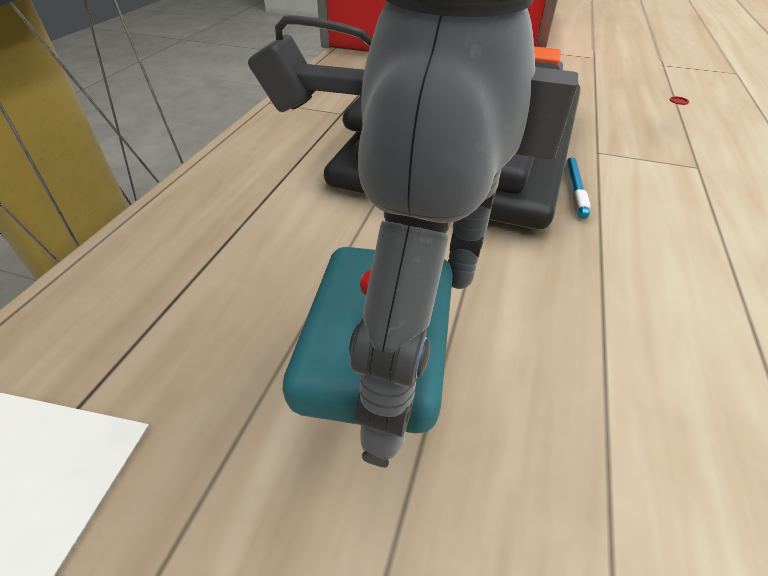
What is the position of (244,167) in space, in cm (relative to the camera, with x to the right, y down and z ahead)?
(-20.1, -17.4, 64.8)

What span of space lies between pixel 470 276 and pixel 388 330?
0.504 feet

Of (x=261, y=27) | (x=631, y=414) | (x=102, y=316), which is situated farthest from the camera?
(x=261, y=27)

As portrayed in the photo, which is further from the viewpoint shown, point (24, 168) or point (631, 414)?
point (24, 168)

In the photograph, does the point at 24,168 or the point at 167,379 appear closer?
the point at 167,379

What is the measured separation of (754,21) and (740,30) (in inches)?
4.65

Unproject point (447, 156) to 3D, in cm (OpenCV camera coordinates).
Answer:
(2.1, -4.4, 15.1)

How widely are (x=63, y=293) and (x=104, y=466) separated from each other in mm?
221

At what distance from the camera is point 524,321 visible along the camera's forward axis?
446mm

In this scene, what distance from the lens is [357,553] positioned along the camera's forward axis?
0.984 ft

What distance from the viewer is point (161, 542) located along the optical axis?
0.30 m

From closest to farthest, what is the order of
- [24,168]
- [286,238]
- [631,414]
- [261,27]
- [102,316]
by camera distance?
[631,414] → [102,316] → [286,238] → [24,168] → [261,27]

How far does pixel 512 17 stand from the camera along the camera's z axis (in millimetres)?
152

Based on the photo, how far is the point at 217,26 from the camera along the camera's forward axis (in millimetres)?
3662

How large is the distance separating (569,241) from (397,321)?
0.42 meters

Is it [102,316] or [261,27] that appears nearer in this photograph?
[102,316]

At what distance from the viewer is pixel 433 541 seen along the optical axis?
0.31 metres

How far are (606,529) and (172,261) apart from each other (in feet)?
1.57

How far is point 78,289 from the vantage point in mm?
471

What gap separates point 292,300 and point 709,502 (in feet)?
1.26

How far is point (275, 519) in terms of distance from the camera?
0.31m

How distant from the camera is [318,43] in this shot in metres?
3.38

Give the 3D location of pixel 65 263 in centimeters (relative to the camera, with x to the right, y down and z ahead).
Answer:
(-35.5, -2.7, 50.0)
